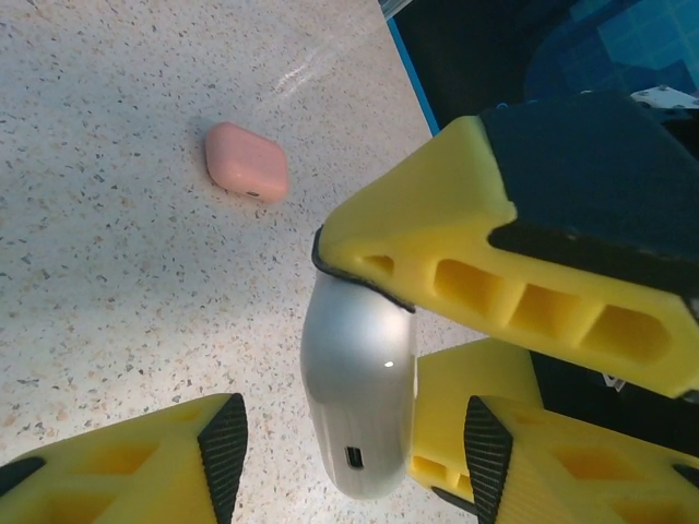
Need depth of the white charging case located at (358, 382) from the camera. approx. 0.074 m
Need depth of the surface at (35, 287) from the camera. approx. 0.170 m
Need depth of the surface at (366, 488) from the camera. approx. 0.090 m
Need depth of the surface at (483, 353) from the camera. approx. 0.138 m
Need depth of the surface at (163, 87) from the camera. approx. 0.259 m
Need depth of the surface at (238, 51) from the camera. approx. 0.330 m
